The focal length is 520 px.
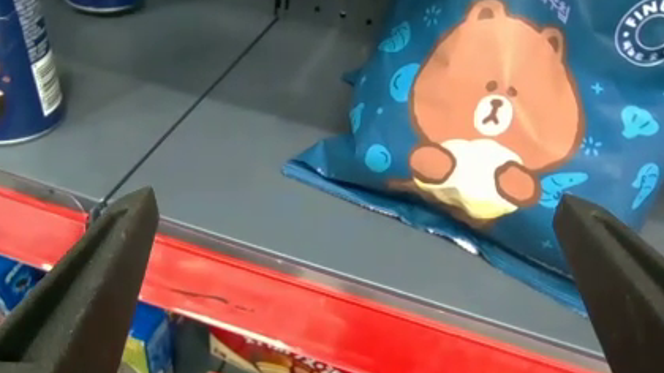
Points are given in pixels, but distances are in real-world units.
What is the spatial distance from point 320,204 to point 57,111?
16.1 centimetres

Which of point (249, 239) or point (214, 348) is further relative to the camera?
point (214, 348)

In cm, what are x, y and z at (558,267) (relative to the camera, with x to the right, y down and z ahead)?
(10.8, 3.9, 24.8)

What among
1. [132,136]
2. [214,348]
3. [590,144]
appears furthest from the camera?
[214,348]

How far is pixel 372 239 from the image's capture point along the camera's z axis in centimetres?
26.3

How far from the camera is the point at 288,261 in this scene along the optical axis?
0.806 ft

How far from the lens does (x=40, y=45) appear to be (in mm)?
272

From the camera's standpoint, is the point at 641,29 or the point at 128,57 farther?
the point at 128,57

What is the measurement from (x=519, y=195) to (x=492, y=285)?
50 mm

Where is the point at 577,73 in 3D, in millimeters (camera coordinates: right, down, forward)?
(107, -49, 233)

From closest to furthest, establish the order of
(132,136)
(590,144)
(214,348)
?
(590,144) < (132,136) < (214,348)

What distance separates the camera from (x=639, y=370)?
0.292 ft

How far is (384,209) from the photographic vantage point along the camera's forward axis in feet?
0.901

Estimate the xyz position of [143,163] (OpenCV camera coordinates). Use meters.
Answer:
(-0.104, -0.013, 0.287)

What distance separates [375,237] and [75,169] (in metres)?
0.163

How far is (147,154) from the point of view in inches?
11.63

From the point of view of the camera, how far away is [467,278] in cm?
25.3

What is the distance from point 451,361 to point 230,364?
15.85 inches

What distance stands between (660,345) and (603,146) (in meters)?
0.163

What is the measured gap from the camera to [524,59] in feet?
0.729

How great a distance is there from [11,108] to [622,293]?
0.953ft

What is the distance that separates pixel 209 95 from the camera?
0.346 meters
